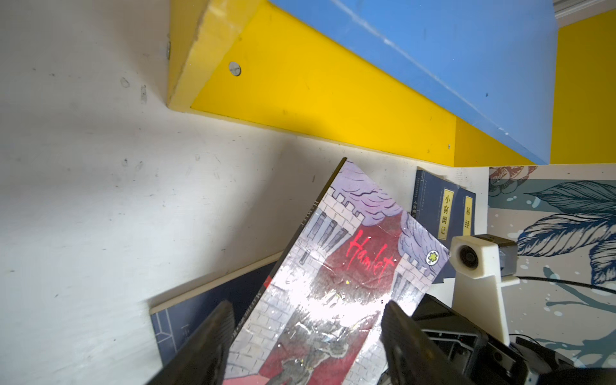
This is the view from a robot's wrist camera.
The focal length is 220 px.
Is your hand currently to the left of the blue board at pixel <471, 52>? Reply YES or NO.

YES

In screen terms, is the blue board at pixel <471, 52> up or down from the book at pixel <360, 257>?

up

To reach the book at pixel <360, 257>, does the blue board at pixel <471, 52> need to go left or right, judging by the image?

left

